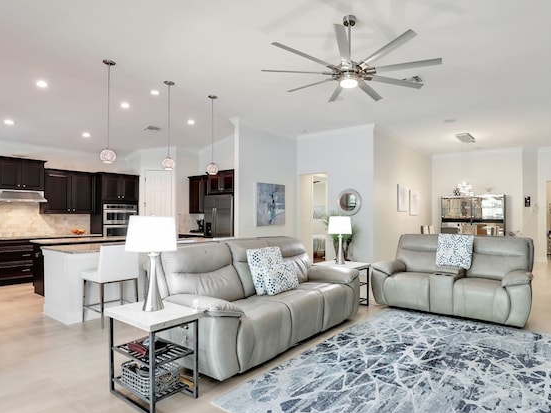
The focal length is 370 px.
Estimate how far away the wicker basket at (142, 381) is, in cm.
249.6
